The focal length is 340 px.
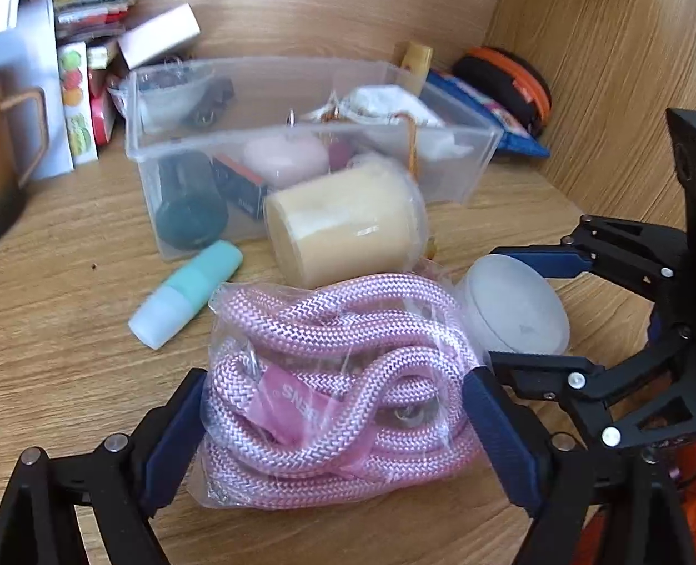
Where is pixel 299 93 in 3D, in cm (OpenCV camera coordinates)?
(-4.6, -18.0, 28.8)

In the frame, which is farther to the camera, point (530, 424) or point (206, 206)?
point (206, 206)

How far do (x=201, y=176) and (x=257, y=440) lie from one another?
0.119 m

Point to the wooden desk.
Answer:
(35, 364)

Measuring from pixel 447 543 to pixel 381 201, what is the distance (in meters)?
0.156

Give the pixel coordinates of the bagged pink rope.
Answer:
(335,397)

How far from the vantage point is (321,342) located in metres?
0.112

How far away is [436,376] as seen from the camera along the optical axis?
0.397ft

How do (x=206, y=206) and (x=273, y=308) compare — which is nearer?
(x=273, y=308)

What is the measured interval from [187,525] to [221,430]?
54 millimetres

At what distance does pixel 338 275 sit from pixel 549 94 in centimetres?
41.2

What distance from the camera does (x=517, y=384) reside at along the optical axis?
122 millimetres

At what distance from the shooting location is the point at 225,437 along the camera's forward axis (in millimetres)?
89

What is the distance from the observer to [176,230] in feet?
0.536

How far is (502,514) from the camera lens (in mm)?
121

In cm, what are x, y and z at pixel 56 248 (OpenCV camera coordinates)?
(-18.6, -2.1, 15.9)

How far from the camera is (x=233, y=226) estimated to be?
0.184m

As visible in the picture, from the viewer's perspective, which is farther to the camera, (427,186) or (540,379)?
(427,186)

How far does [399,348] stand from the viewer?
121 millimetres
